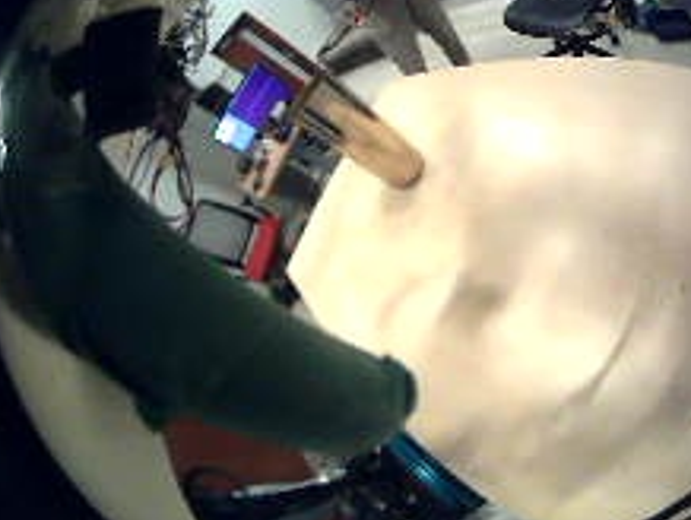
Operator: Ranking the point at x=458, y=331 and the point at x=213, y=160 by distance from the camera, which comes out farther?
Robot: the point at x=213, y=160
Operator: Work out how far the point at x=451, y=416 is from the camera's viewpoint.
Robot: 31.3cm
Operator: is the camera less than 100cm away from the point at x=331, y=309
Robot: yes
